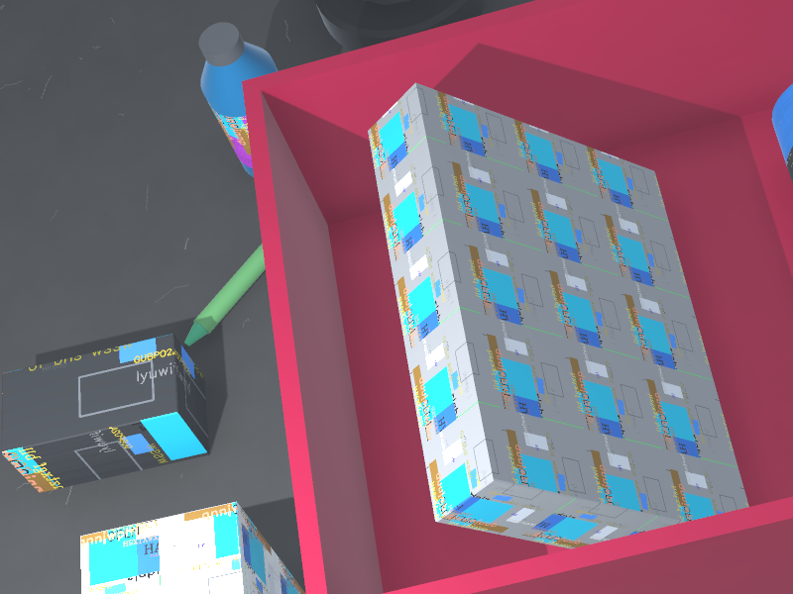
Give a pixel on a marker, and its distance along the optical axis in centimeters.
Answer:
(227, 297), 131.1 centimeters

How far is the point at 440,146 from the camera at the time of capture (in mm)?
1113

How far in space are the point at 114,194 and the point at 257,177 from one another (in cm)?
27.8

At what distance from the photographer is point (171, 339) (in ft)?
4.06

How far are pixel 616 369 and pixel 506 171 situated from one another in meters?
0.15

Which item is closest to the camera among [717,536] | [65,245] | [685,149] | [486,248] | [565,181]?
[717,536]

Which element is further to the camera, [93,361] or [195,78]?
[195,78]

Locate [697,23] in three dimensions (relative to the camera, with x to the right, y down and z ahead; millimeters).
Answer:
(202, -184, 1205)

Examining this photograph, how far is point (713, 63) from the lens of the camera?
1.24m

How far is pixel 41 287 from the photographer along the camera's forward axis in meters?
1.38

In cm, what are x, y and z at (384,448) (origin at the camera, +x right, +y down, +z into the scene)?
(-0.8, 10.4, 122.7)

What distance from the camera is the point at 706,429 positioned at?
112.2 centimetres

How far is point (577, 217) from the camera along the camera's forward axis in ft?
3.81

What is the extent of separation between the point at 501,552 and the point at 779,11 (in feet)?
1.34

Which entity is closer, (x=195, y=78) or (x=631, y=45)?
(x=631, y=45)

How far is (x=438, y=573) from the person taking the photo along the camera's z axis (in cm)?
116.9

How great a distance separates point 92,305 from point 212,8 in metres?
0.29

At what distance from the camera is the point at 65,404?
48.49 inches
